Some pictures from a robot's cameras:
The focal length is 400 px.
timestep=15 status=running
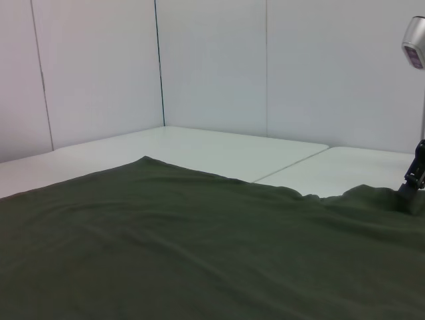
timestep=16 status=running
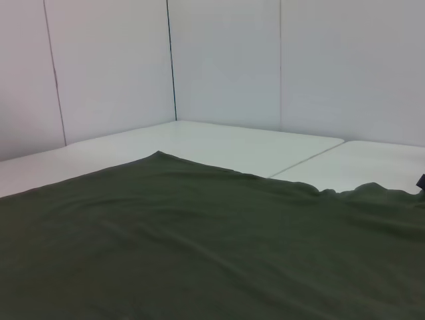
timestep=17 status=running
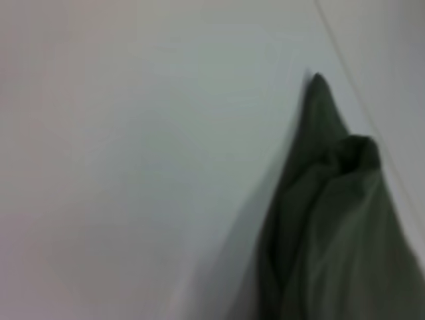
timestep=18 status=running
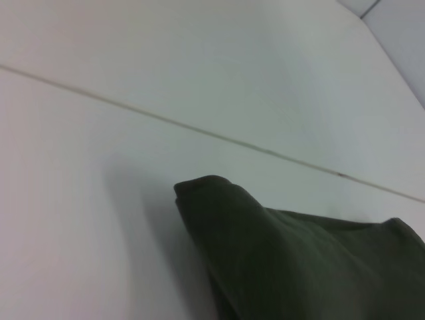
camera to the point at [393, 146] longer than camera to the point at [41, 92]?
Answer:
yes
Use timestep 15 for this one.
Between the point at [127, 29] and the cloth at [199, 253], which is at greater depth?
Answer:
point at [127, 29]
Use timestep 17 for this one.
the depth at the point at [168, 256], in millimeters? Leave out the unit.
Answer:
168
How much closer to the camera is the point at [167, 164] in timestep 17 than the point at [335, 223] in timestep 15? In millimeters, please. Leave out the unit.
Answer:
356
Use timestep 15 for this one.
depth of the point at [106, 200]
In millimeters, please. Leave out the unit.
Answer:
652
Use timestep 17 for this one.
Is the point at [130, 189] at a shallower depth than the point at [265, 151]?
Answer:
yes
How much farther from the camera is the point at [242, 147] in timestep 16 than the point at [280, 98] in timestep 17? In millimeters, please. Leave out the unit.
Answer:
674
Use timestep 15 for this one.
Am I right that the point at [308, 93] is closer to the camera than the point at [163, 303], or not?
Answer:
no
